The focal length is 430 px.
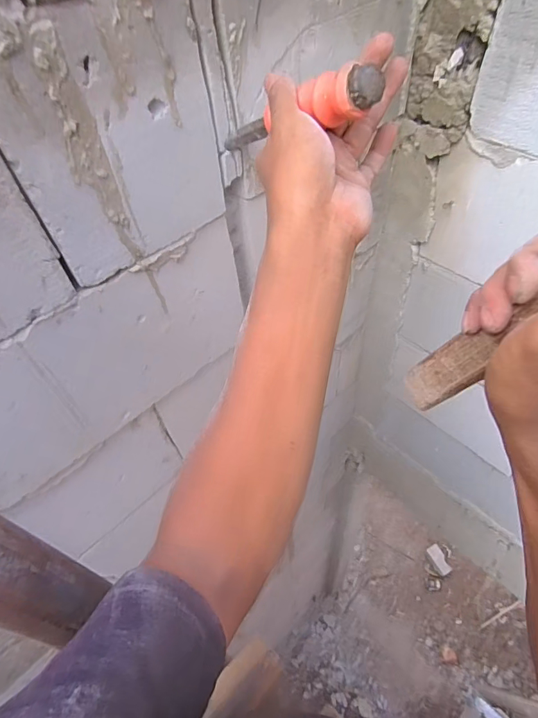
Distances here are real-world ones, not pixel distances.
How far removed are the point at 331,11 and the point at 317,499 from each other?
4.430 ft

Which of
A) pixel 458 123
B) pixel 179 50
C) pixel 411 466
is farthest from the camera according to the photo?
pixel 411 466

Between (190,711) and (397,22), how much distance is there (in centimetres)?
62.3

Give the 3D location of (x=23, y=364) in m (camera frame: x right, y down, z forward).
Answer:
(-0.225, 0.005, 0.394)

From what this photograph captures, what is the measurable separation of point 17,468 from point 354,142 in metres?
0.451

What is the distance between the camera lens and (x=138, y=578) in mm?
261

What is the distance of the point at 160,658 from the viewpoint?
0.220 metres

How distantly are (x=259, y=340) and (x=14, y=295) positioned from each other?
8.68 inches

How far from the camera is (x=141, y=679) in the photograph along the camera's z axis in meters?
0.207

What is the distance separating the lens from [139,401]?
530 millimetres

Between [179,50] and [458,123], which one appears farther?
[458,123]

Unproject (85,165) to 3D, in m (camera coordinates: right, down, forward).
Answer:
(-0.141, -0.149, 0.331)

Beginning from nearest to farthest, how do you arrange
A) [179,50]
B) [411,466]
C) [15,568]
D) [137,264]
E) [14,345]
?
[15,568], [179,50], [14,345], [137,264], [411,466]

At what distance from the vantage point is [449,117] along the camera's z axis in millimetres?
526

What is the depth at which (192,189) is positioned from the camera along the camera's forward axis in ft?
1.343

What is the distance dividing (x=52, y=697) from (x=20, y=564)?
0.100 meters

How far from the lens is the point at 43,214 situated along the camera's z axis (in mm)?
334

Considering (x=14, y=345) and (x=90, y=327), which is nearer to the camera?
(x=14, y=345)

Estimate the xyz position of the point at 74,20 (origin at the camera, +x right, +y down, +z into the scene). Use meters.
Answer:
(-0.126, -0.220, 0.279)

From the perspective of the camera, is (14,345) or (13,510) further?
(13,510)

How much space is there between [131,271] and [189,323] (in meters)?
0.110

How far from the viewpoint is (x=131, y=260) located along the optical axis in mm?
408

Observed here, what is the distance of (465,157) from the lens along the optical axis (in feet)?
1.817
